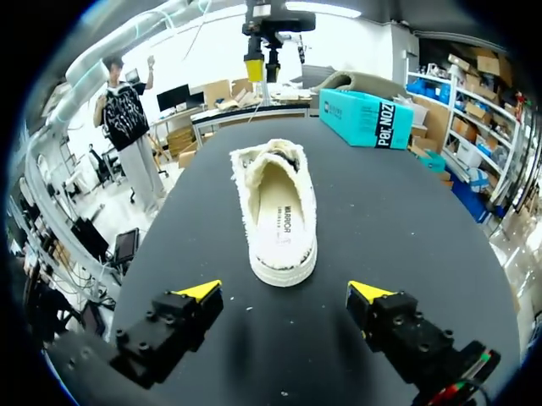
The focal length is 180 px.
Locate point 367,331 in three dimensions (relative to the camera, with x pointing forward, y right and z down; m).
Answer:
(0.067, 0.042, 0.056)

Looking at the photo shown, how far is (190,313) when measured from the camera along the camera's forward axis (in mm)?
62

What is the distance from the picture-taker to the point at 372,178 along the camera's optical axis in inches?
13.14

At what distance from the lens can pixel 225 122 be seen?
1272 mm

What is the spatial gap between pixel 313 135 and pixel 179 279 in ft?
1.760

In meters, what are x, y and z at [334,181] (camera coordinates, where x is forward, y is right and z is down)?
(0.327, 0.101, -0.067)

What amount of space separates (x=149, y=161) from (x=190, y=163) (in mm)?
1486

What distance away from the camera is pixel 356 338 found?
5.24 inches

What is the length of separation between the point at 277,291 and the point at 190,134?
9.986ft

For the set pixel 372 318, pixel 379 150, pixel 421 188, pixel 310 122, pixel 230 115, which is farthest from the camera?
pixel 230 115

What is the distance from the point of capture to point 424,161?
1187 millimetres

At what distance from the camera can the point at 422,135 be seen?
1.369 m

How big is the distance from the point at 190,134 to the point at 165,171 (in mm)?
830

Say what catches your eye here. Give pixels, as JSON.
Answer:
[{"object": "shoe", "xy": [276, 207]}]

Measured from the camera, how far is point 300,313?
161mm

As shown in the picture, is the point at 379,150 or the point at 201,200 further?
the point at 379,150

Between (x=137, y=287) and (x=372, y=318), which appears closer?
(x=372, y=318)

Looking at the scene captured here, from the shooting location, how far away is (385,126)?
1.333ft
